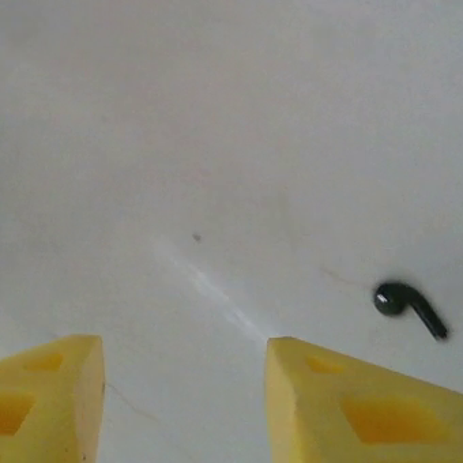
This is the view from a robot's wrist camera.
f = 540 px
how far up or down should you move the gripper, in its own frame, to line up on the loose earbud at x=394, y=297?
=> It's 7.7 centimetres down in the gripper's frame.
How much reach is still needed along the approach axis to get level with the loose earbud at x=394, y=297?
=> Close to 10.8 centimetres.
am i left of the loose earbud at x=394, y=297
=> Yes
